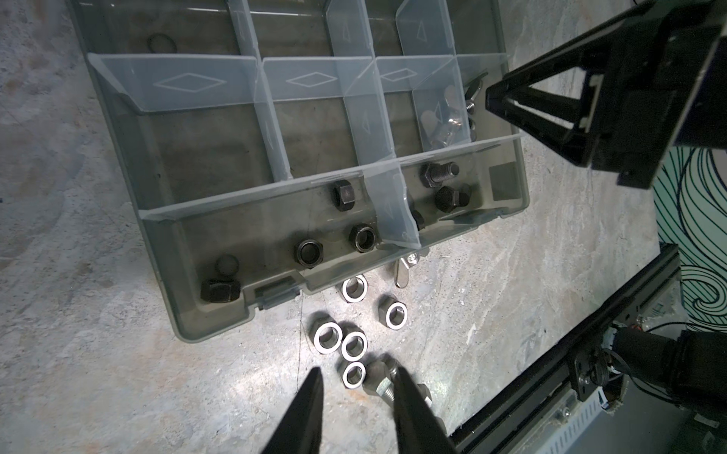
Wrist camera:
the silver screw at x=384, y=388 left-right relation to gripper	Right
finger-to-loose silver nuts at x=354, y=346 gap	5.4 inches
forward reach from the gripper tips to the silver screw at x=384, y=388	2.9 inches
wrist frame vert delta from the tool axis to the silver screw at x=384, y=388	Down 4.6 inches
